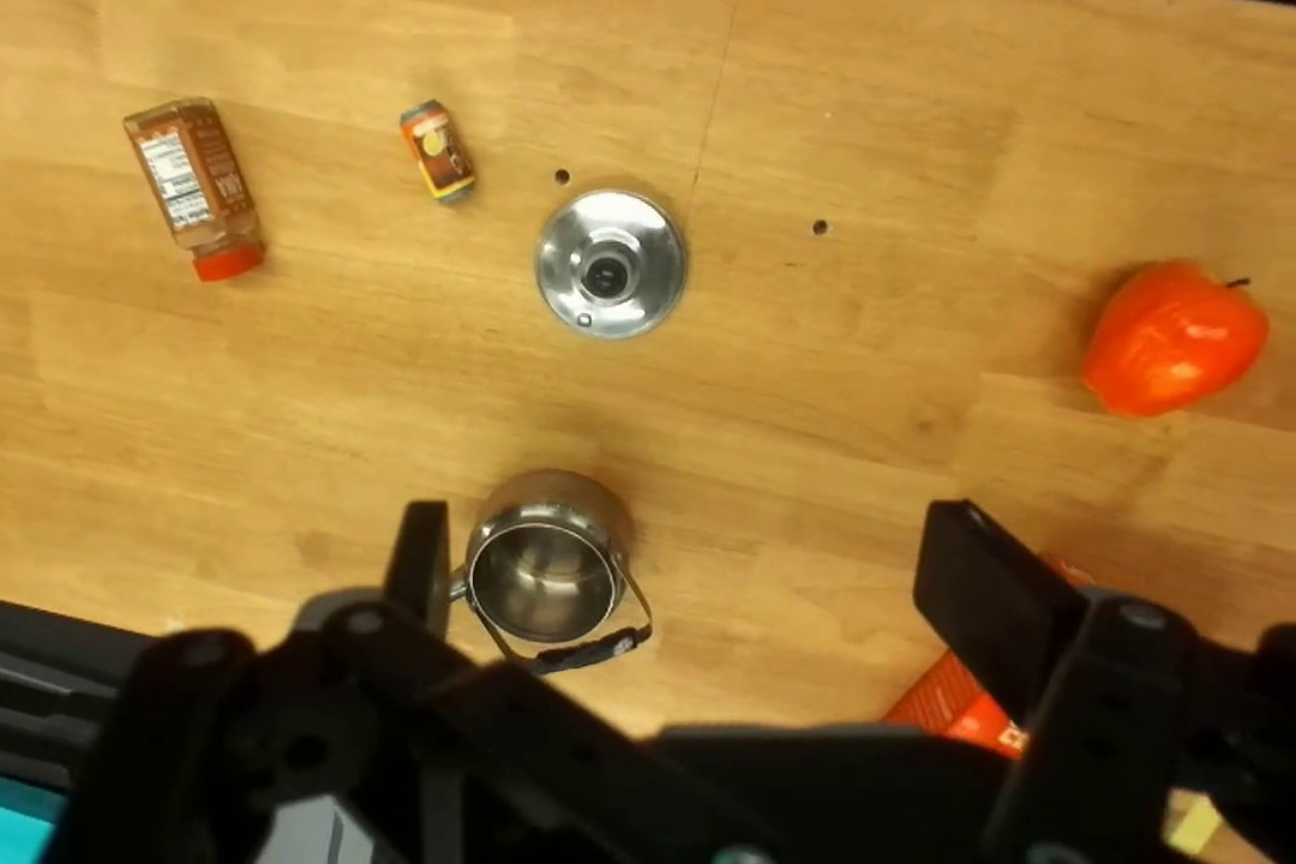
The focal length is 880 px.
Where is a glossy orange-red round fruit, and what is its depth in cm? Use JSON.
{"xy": [1177, 339], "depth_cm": 46.4}
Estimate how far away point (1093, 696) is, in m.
0.093
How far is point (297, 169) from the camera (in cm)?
57.1
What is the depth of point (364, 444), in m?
0.650
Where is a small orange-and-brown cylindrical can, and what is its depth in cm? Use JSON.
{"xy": [437, 150], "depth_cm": 52.4}
